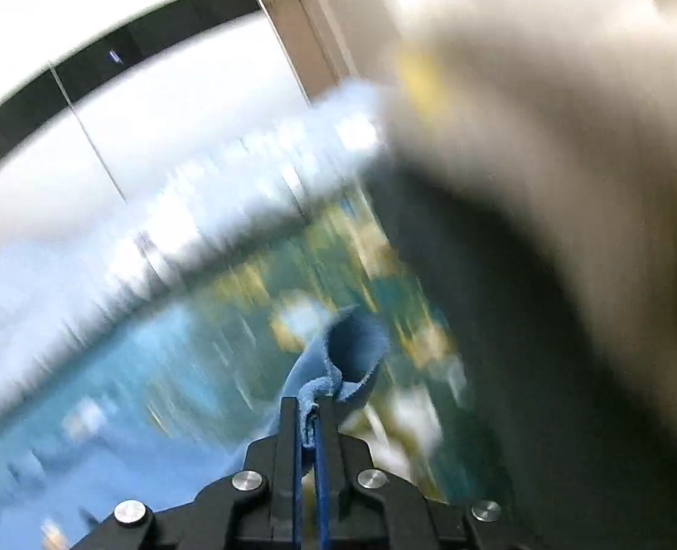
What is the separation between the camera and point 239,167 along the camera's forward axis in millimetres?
734

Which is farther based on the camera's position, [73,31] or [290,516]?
[73,31]

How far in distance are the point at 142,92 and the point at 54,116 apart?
0.440 meters

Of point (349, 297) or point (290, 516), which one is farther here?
point (349, 297)

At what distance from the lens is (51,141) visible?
1.258 m

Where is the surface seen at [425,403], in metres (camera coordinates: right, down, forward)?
(0.065, 0.093, 0.258)

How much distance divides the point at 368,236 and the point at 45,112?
5.561ft

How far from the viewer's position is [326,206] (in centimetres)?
60.4

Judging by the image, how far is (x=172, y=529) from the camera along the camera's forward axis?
57 mm

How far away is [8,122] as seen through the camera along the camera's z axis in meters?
1.103

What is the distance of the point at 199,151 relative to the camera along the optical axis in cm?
163.7

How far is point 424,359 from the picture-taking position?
0.292 m

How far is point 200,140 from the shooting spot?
1625mm

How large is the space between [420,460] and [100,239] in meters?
0.882

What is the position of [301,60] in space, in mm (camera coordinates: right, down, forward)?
(-292, -2013, 3059)

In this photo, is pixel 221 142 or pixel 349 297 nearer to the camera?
pixel 349 297

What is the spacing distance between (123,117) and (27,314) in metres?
1.193
